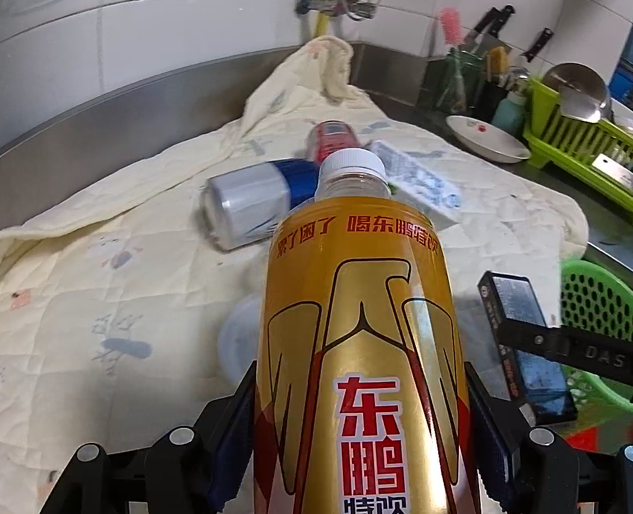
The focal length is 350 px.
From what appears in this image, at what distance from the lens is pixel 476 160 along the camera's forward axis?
533 mm

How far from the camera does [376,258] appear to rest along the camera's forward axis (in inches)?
3.64

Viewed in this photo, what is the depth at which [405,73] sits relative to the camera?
0.715 m

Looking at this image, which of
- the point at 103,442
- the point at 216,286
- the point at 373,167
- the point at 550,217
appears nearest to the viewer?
the point at 373,167

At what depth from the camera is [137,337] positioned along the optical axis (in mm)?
231

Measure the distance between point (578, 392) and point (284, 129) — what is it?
1.845 ft

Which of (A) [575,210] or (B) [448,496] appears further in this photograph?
(A) [575,210]

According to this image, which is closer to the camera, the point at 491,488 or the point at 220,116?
the point at 491,488

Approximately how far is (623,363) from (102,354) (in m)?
0.317

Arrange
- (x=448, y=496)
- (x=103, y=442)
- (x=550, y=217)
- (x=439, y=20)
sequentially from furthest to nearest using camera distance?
(x=439, y=20) > (x=550, y=217) > (x=103, y=442) > (x=448, y=496)

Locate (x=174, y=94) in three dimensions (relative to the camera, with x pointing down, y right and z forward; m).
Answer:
(-0.208, -0.188, 0.383)

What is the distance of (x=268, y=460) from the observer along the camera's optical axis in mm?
76

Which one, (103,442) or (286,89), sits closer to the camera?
(103,442)

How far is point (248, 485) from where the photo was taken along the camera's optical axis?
168 millimetres

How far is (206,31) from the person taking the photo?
1.269 feet

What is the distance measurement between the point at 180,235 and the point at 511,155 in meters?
0.614

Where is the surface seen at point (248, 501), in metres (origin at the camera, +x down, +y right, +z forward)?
(0.139, -0.045, 0.160)

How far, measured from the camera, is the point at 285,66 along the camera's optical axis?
1.659 ft

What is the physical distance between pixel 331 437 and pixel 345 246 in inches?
1.98

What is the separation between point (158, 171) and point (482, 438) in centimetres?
40.4

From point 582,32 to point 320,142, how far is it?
86.3 cm

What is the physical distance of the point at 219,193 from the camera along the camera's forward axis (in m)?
0.268

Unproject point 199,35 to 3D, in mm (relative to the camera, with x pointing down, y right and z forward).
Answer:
(-301, -169, 381)
